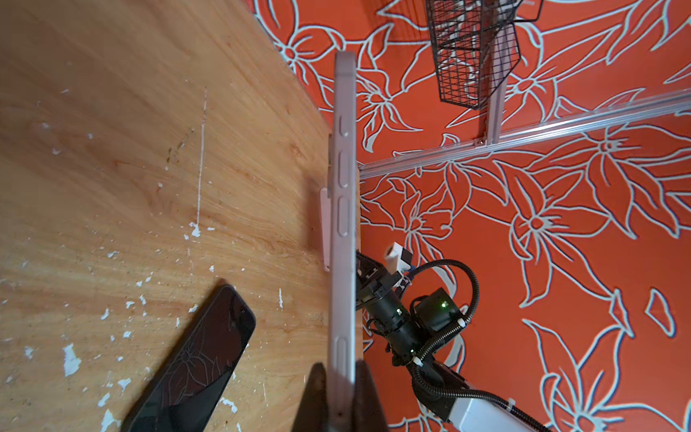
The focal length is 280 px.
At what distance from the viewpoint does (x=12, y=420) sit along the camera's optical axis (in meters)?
0.160

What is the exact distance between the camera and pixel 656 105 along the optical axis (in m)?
0.698

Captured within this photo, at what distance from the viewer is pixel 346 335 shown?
7.9 cm

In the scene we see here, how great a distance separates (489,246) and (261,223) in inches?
24.42

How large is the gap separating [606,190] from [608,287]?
0.715 feet

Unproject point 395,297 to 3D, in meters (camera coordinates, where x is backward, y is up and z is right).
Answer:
(-0.467, -0.128, 0.083)

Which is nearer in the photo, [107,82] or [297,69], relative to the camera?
[107,82]

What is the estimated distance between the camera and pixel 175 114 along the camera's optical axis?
294 millimetres

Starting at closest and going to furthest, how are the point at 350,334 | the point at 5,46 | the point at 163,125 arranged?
the point at 350,334 < the point at 5,46 < the point at 163,125

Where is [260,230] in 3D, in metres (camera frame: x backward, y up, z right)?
(-0.401, -0.020, -0.125)

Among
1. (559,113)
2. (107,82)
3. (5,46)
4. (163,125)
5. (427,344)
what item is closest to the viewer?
(5,46)

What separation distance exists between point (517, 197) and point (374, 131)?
1.381ft

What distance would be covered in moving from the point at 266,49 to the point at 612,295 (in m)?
0.857

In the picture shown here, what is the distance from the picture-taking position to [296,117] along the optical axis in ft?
1.799

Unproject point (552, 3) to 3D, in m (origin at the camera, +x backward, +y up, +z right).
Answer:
(-0.490, 0.339, 0.350)

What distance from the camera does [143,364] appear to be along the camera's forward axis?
0.761 feet

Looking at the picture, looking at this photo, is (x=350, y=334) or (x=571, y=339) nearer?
(x=350, y=334)

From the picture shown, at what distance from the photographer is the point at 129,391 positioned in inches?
8.64

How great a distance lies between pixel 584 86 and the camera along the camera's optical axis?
661 mm

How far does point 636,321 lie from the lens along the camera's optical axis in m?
0.604

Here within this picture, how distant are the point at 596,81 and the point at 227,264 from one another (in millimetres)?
844

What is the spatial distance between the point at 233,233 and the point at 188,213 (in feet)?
0.226

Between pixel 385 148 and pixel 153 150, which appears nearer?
pixel 153 150
